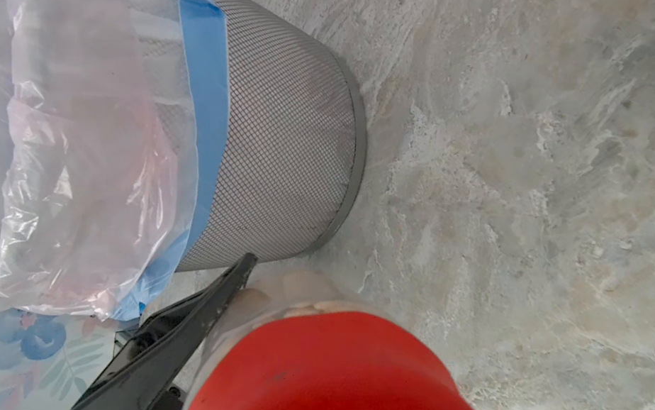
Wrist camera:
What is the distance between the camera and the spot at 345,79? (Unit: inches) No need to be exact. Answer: 18 in
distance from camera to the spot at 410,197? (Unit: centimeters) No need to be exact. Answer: 42 cm
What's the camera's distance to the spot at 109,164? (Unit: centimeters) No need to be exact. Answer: 26 cm
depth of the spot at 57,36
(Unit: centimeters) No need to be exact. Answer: 23 cm
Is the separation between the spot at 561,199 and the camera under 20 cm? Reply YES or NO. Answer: NO
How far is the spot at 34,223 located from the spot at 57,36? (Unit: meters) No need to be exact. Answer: 0.08 m
